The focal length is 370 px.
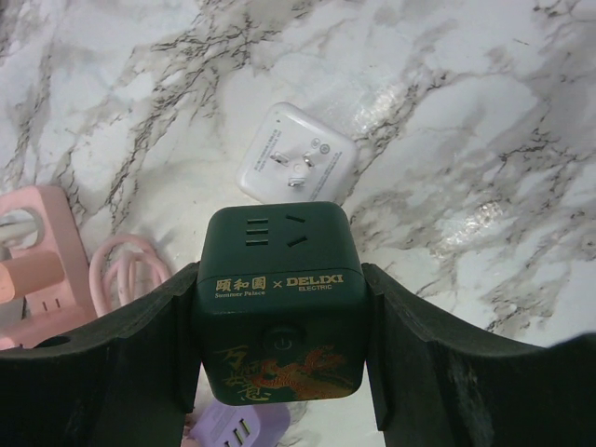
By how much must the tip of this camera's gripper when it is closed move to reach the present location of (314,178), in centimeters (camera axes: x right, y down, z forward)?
(1.4, -4.6, 5.5)

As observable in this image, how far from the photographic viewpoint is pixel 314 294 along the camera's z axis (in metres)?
0.111

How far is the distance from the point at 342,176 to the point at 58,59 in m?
0.253

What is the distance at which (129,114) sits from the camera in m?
0.282

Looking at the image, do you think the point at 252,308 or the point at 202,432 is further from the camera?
the point at 202,432

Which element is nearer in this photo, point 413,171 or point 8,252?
point 413,171

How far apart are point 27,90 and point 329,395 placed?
0.332 metres

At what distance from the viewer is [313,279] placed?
0.116m

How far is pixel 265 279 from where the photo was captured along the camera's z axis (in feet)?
0.378

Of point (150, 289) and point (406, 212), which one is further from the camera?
point (150, 289)

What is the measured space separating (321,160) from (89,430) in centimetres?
16.3

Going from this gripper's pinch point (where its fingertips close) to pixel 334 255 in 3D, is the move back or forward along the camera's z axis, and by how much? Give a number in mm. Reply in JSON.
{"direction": "back", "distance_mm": 25}

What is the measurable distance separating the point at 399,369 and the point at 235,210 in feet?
0.274

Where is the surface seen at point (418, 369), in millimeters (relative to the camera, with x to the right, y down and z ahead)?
(25, 31, 78)

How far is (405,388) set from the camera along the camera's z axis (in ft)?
0.290

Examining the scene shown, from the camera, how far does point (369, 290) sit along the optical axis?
120 millimetres

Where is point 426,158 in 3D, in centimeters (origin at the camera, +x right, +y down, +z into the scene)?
(8.6, -4.5, 24.8)

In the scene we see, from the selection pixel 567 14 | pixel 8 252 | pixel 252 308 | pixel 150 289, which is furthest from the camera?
pixel 8 252

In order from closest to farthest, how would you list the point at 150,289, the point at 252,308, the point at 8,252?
the point at 252,308
the point at 150,289
the point at 8,252

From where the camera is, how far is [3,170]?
0.309 meters

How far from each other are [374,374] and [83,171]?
0.282m

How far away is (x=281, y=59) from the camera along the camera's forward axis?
256 millimetres

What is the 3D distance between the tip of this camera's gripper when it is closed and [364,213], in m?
0.126

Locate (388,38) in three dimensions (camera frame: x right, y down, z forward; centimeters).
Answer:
(5.9, -12.5, 24.3)

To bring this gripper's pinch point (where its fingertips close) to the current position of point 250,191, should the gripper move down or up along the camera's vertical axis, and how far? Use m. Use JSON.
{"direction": "up", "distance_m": 0.039}

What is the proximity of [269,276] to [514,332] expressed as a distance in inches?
8.61

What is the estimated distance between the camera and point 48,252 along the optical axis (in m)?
0.277
